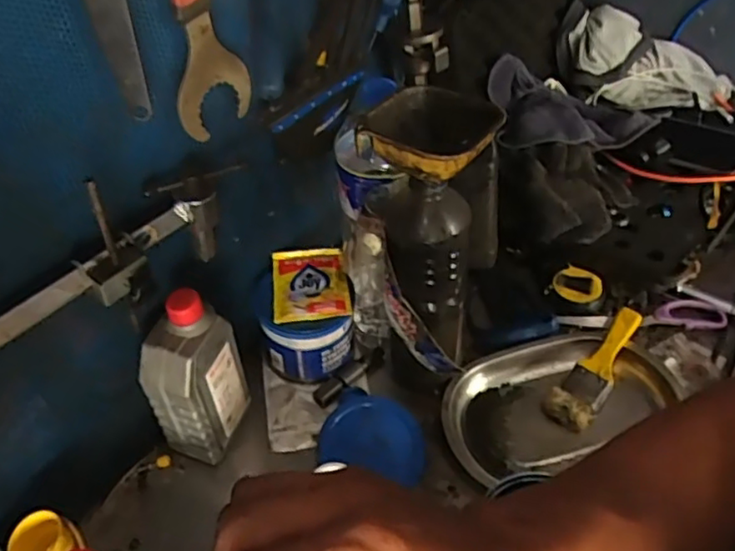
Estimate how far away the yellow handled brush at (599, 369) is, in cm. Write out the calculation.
Edges: (637, 311), (558, 424)
Real size across the line of sight: about 14.0 cm
Size in the image = sqrt((637 - 558)^2 + (424 - 311)^2) = 138 px
Focal length: about 600 px
Distance from the camera = focal length * real size / size in the image = 600 * 14.0 / 138 = 60.9 cm
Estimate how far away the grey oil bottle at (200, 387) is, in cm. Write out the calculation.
Edges: (170, 294), (214, 465)
Real size across the line of sight: about 16.6 cm
Size in the image = sqrt((214 - 170)^2 + (465 - 294)^2) = 177 px
Distance from the camera = focal length * real size / size in the image = 600 * 16.6 / 177 = 56.3 cm
